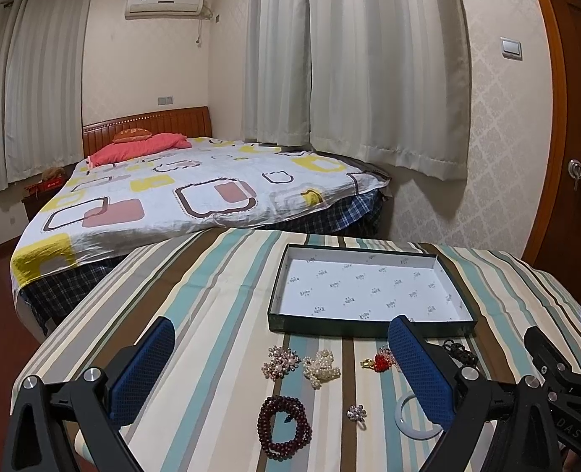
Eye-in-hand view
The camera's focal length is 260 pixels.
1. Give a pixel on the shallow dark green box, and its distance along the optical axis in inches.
column 366, row 327, 13.1 inches
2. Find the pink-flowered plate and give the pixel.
pink-flowered plate not found
